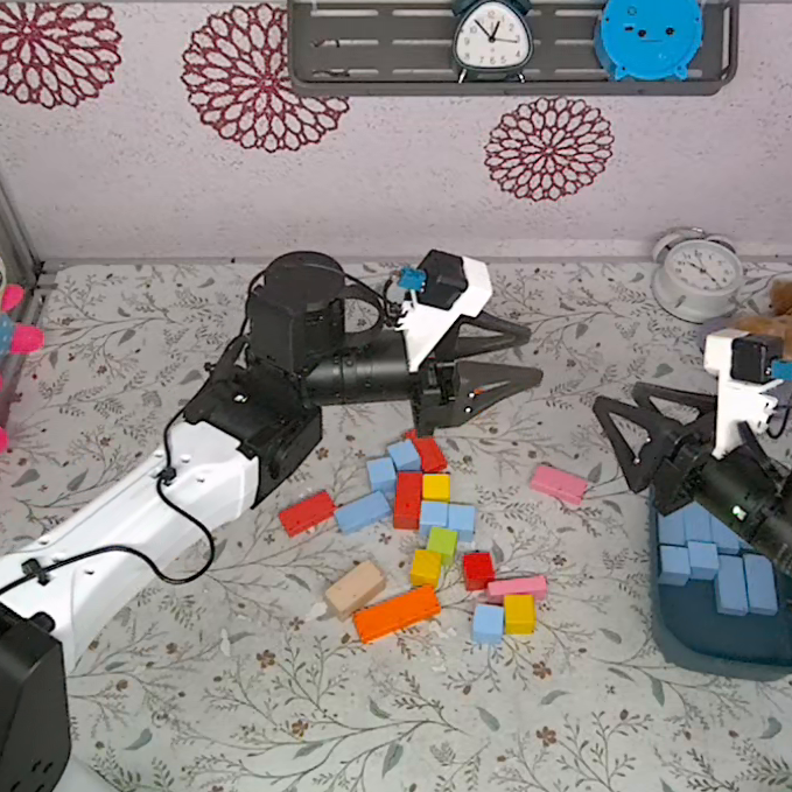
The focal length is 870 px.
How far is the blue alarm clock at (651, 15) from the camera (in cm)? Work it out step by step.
Opposite edges: (602, 15), (700, 15)
Actual span ≈ 10.2 cm
Apparent span = 700 - 602 = 98 px
Depth = focal length * actual span / apparent span = 870 * 10.2 / 98 = 90.6 cm
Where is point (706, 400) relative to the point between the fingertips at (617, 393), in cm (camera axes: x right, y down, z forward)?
6.5, 0.4, -2.7
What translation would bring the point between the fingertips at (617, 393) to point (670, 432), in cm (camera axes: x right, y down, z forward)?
1.7, 2.4, -8.7
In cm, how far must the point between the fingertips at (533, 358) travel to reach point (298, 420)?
20.1
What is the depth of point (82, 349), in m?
1.146
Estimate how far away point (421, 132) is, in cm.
113.0
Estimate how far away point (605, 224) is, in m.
1.247
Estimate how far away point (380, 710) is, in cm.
85.3
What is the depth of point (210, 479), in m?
0.553
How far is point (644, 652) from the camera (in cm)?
89.1
